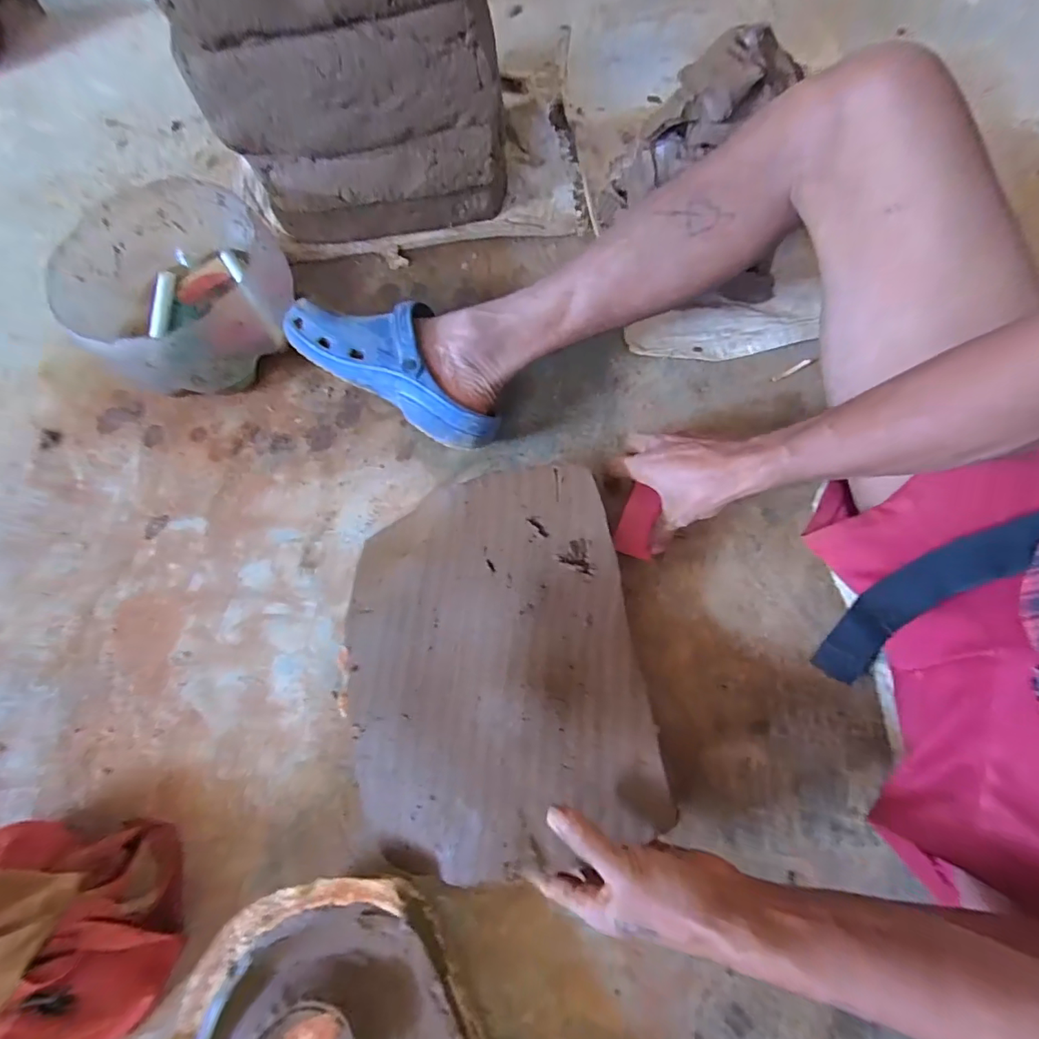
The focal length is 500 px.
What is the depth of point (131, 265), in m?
0.542
